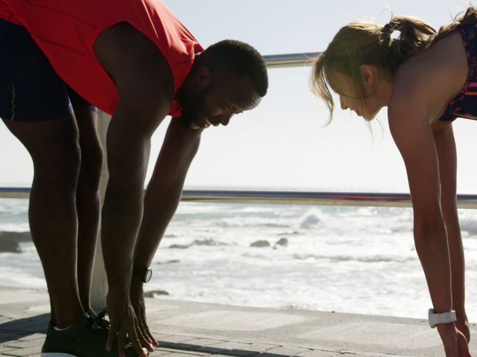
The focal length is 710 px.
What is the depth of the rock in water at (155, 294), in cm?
592.2
